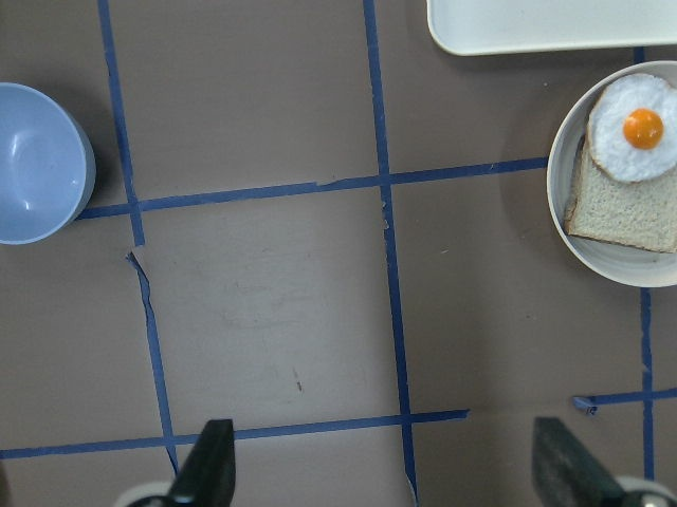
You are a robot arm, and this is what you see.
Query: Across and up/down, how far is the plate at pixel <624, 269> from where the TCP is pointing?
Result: The gripper is lined up with the plate at pixel <624, 269> once it moves 248 millimetres to the right and 10 millimetres up.
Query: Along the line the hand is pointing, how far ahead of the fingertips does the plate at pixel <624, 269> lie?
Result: Along where the gripper points, the separation between its tips and the plate at pixel <624, 269> is 300 millimetres.
